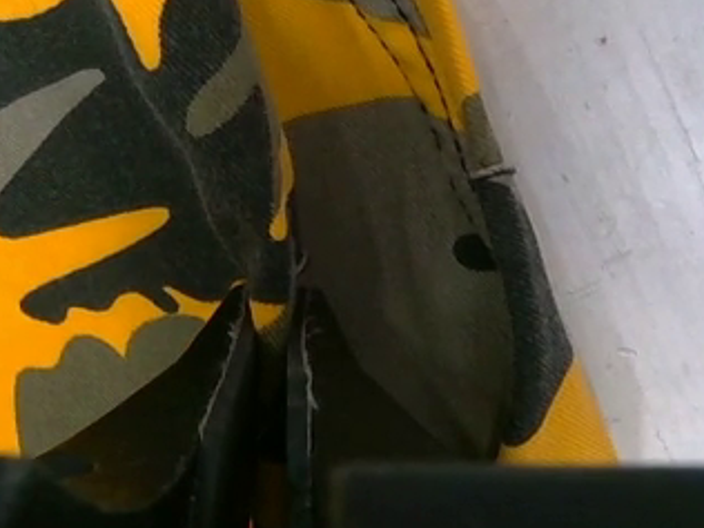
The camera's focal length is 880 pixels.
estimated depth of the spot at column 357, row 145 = 134 millimetres
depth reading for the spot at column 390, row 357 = 147 millimetres
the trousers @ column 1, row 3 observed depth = 130 millimetres
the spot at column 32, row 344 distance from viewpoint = 158 millimetres
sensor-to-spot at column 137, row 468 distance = 74 millimetres
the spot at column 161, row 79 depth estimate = 124 millimetres
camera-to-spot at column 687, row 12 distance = 129 millimetres
